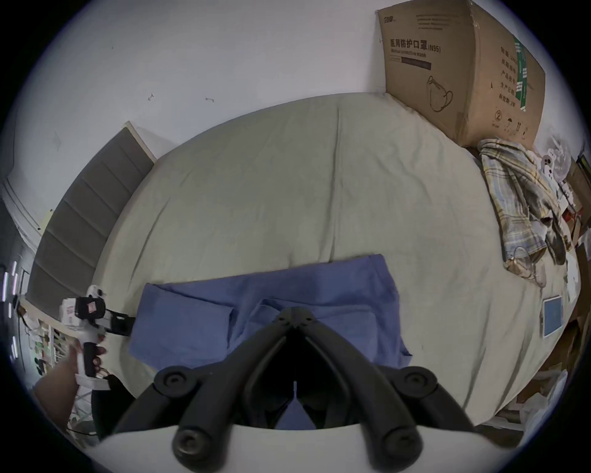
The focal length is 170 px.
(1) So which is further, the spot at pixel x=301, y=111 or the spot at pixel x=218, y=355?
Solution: I think the spot at pixel x=301, y=111.
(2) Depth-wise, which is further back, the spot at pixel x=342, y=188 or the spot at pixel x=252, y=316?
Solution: I think the spot at pixel x=342, y=188.
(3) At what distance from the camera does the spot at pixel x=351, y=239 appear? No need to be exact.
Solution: The spot at pixel x=351, y=239 sits about 241 mm away.
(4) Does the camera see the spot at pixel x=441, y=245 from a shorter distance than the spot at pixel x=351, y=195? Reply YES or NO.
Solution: YES
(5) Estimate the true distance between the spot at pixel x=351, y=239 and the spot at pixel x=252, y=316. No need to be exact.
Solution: 171 mm or so.
